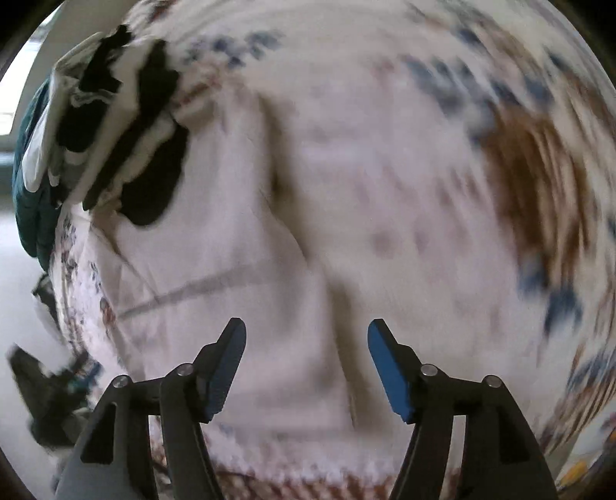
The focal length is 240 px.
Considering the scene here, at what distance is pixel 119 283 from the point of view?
26.3cm

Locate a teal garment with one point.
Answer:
(29,196)

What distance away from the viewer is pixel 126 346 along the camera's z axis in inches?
10.76
